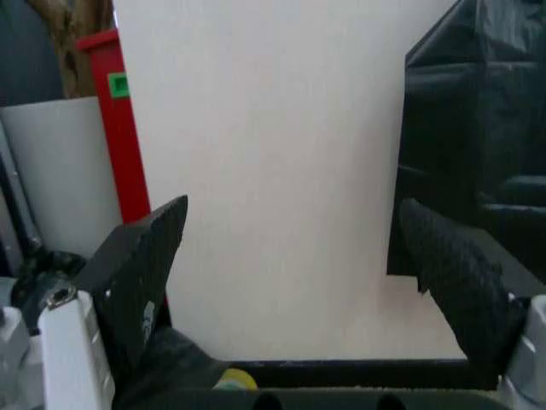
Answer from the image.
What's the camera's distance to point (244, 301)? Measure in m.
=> 0.564 metres
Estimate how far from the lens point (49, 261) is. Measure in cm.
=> 62.3 centimetres
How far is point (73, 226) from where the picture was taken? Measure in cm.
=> 76.6 centimetres
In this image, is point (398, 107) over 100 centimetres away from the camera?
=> no
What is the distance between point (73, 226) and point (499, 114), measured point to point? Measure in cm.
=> 96.1 centimetres
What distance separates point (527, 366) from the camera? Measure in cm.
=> 7.0 centimetres
